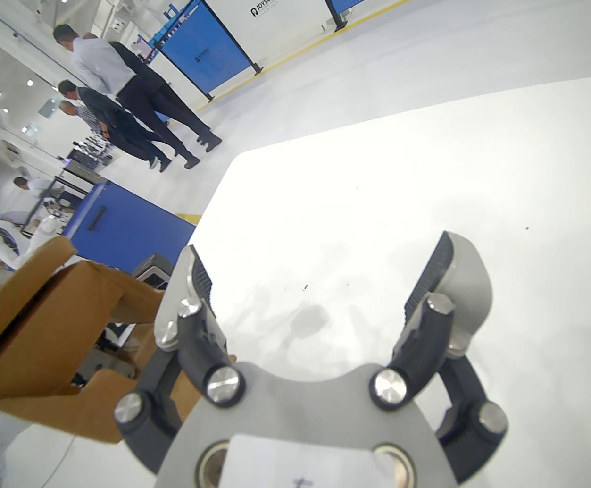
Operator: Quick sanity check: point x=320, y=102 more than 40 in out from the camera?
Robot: Yep
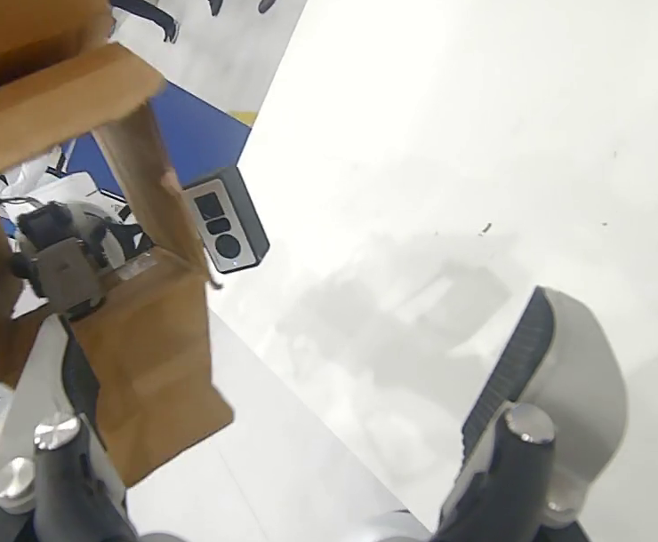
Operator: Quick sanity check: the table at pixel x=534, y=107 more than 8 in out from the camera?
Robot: Yep
